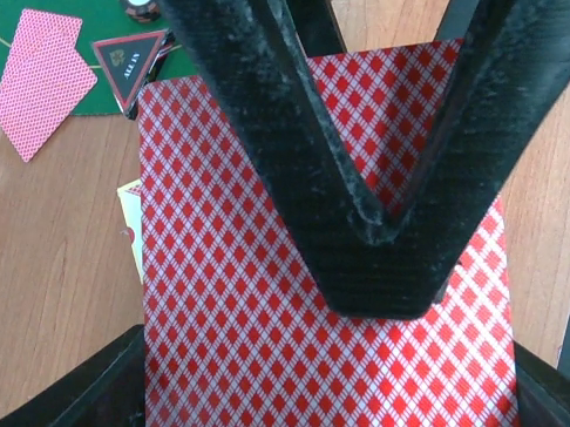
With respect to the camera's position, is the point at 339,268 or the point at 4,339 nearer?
the point at 339,268

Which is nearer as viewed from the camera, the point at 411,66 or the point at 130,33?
the point at 411,66

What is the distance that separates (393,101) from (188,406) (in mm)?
56

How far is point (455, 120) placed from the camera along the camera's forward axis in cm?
5.2

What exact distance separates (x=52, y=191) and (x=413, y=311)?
342mm

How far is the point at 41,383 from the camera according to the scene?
0.34 meters

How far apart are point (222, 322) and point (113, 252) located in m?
0.27

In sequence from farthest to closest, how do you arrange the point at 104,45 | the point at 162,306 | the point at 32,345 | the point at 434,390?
the point at 32,345, the point at 104,45, the point at 162,306, the point at 434,390

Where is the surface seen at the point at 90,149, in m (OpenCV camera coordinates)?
(-0.141, -0.047, 0.340)

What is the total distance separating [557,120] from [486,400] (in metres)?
0.21

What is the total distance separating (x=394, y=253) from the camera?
64 mm

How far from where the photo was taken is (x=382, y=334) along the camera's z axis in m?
0.08

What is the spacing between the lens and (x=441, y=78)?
0.243 ft

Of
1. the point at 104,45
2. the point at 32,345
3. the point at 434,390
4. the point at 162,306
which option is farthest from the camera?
the point at 32,345

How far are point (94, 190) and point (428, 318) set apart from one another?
1.014 feet

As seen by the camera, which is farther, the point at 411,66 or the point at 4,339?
the point at 4,339

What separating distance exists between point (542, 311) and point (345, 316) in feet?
0.67

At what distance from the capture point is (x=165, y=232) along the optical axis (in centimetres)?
8.5

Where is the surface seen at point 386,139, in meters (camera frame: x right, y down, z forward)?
(0.017, -0.013, 0.077)

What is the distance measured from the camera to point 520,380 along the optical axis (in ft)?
0.23

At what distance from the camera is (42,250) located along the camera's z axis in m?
0.35

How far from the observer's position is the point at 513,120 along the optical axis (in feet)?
0.17

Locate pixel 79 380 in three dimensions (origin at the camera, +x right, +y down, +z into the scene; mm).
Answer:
(-30, 25, 71)
